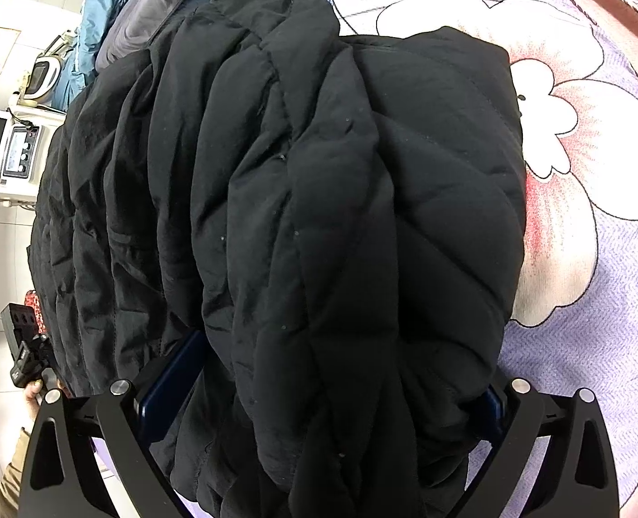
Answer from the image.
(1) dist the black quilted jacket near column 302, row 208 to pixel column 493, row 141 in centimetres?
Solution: 6.2
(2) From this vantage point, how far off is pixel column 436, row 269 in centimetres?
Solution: 6.9
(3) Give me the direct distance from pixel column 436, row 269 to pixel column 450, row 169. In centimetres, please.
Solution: 2.7
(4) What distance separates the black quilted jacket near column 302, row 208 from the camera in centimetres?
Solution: 6.5
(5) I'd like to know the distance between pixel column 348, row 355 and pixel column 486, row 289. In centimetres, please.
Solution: 4.2
